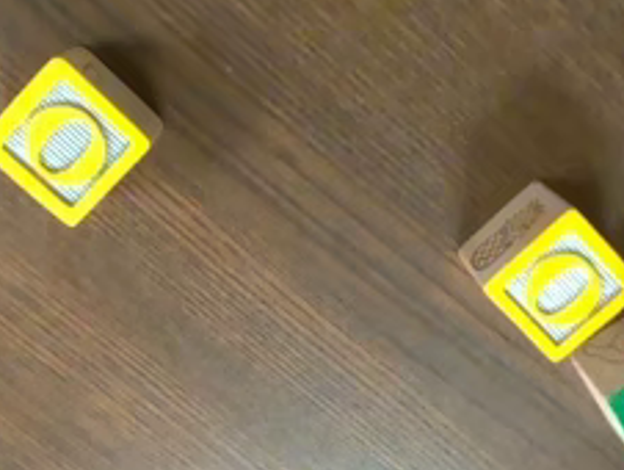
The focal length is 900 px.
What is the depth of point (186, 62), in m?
0.237
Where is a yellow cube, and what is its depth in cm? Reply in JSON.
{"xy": [75, 128], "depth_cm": 21.2}
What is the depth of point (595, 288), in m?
0.225
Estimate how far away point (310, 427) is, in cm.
27.0
